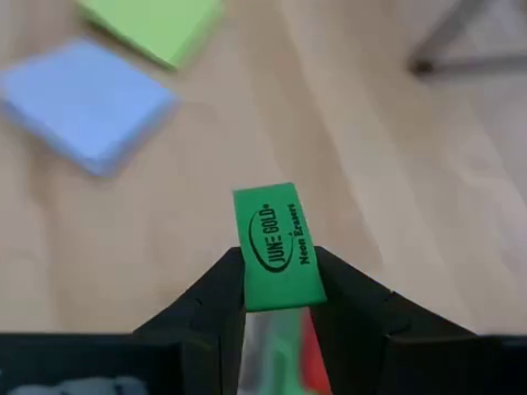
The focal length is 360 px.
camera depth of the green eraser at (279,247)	3.9 inches.
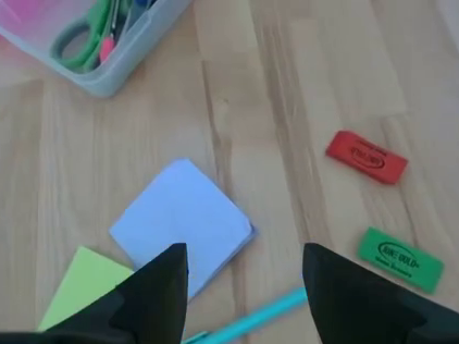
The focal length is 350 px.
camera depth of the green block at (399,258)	8.3 inches.
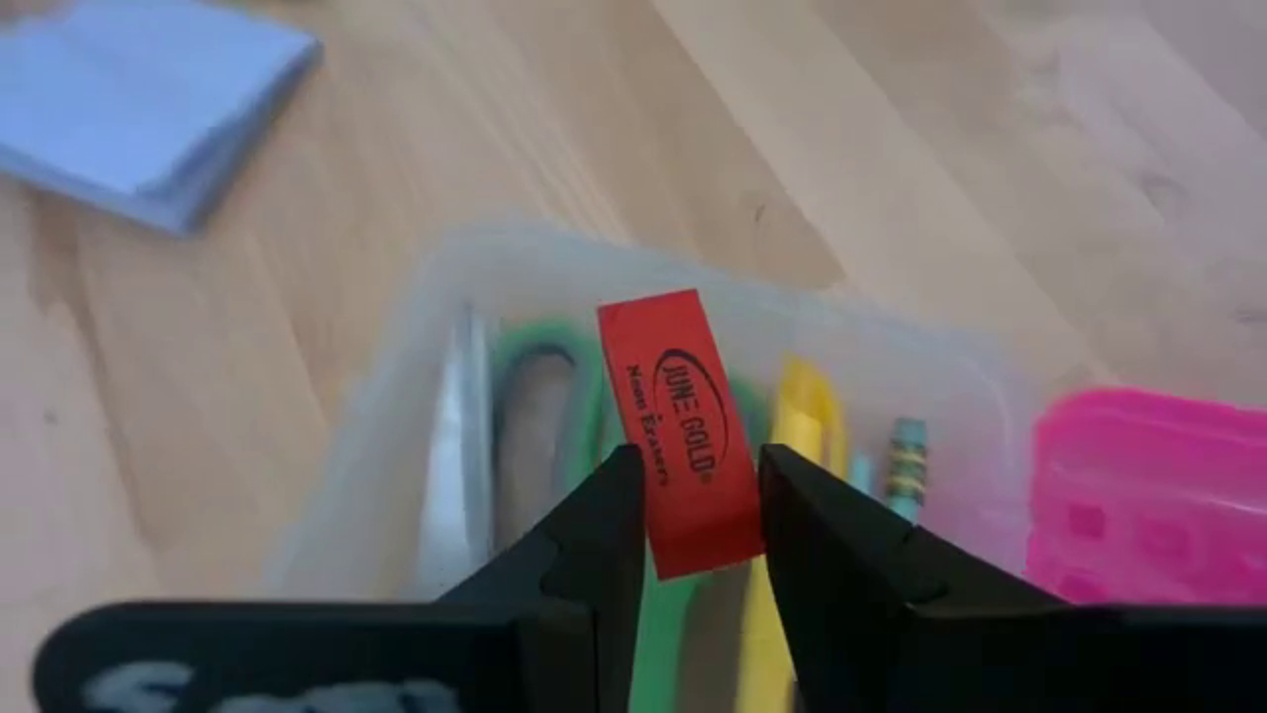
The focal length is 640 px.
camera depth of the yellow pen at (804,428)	5.4 inches.
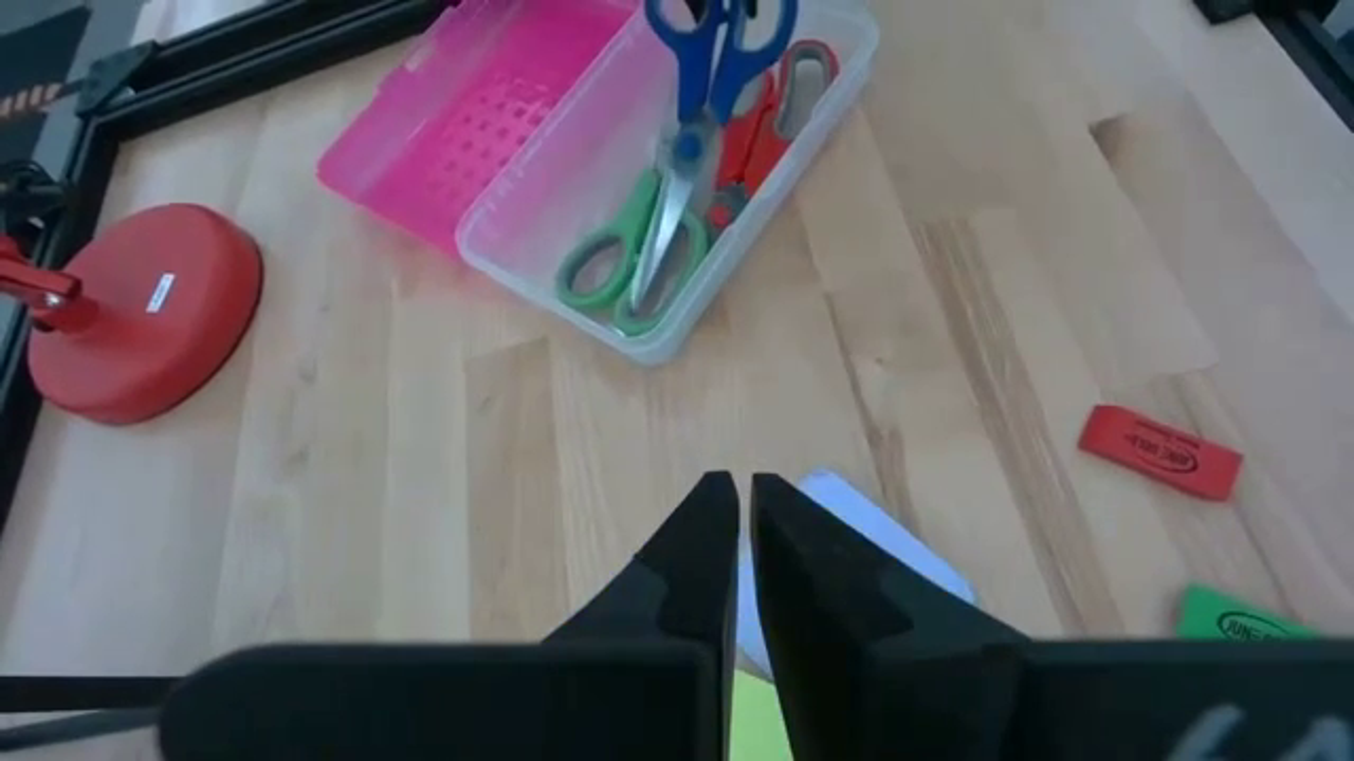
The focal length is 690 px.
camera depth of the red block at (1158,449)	9.9 inches.
